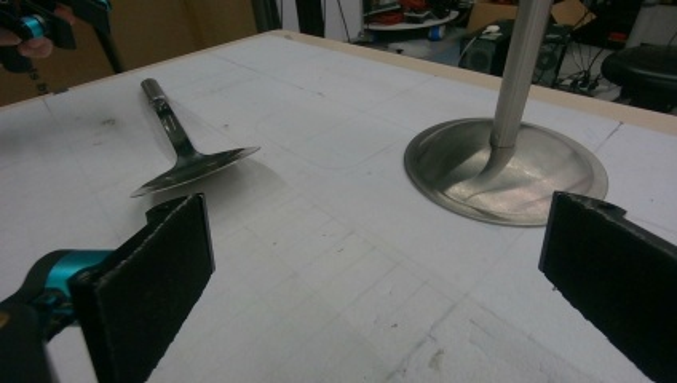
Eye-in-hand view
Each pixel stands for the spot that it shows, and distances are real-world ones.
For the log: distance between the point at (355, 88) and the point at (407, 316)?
Straight line: 31.2 cm.

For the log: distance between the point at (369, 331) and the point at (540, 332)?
Straight line: 8.1 cm.

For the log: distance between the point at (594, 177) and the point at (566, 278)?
Straight line: 20.9 cm.

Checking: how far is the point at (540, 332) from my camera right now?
Roughly 16.4 cm from the viewpoint.

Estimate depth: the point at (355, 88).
About 42.4 cm.

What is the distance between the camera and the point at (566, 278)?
It's 8.5 cm away.

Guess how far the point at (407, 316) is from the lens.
It's roughly 17.7 cm from the lens.

